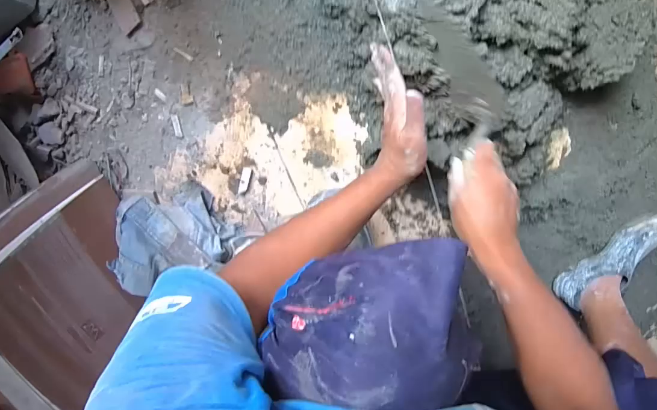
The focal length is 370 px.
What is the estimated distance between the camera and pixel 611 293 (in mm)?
507

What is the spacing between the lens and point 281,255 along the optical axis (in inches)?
15.35

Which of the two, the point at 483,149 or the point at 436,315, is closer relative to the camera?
the point at 436,315

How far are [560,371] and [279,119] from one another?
47.5 centimetres

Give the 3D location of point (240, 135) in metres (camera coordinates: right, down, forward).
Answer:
(-0.133, -0.101, 0.539)

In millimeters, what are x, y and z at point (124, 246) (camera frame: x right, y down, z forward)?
(-321, 73, 514)

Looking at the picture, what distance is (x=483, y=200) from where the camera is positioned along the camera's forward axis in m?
0.373

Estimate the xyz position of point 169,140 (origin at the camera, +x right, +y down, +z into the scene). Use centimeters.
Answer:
(-25.6, -9.5, 54.5)

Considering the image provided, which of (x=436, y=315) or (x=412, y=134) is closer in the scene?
(x=436, y=315)

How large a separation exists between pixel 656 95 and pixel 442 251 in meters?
0.627

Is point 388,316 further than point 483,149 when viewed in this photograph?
No

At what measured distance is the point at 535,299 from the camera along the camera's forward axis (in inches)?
12.82

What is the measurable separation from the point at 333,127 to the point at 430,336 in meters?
0.384

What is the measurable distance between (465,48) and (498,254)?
0.234m

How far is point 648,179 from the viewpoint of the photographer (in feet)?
1.742

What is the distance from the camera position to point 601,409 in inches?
9.69

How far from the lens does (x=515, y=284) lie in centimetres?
34.0

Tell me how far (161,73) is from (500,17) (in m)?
0.481

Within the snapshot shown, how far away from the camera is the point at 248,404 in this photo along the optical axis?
18.3cm

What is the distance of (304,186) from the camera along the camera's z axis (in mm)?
572

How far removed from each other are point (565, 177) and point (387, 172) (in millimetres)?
357
